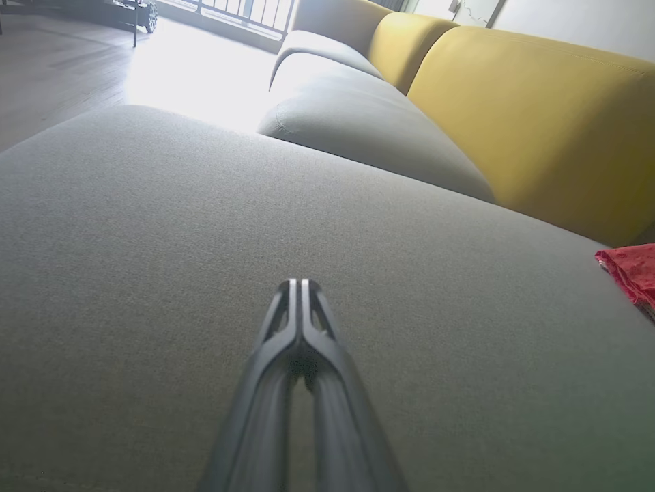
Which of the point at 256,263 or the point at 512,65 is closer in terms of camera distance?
the point at 256,263

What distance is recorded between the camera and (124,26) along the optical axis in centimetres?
216.5

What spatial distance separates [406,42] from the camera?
5.622ft

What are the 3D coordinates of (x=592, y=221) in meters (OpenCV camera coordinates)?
(0.585, -0.054, 0.773)

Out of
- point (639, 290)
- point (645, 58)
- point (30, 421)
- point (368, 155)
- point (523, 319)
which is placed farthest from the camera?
point (645, 58)

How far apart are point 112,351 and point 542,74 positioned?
1026mm

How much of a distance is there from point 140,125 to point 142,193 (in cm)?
17.0

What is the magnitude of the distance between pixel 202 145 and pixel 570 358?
0.435m

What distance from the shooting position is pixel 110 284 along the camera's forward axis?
0.206 m

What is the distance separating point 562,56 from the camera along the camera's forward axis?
2.641ft

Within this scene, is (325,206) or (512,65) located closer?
(325,206)

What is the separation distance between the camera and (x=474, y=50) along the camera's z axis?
1.135 meters

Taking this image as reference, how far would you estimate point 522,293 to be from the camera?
35.6 centimetres

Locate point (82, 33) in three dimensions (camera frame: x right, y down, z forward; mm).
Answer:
(-1485, -1295, 1814)

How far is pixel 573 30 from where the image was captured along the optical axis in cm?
117.6

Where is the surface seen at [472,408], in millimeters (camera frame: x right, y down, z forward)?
(100, 113, 242)

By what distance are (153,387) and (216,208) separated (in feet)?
0.539

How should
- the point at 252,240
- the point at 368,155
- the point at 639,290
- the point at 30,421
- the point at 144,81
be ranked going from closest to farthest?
the point at 30,421 < the point at 252,240 < the point at 639,290 < the point at 368,155 < the point at 144,81

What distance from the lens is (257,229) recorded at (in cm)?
29.2

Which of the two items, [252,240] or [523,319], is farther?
[523,319]

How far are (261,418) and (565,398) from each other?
1.002ft

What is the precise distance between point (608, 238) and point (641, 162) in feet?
0.596

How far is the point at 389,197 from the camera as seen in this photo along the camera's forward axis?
42.9 centimetres
